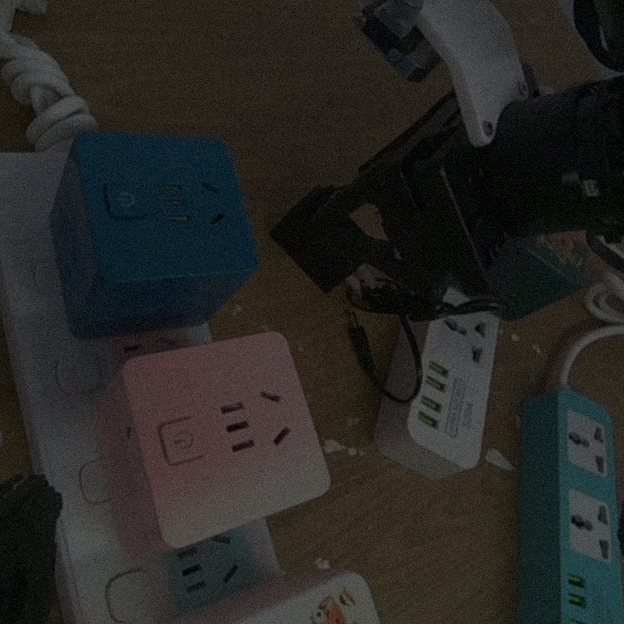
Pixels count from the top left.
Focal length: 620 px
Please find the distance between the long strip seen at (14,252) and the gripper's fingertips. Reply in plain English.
My estimate: 8 inches.
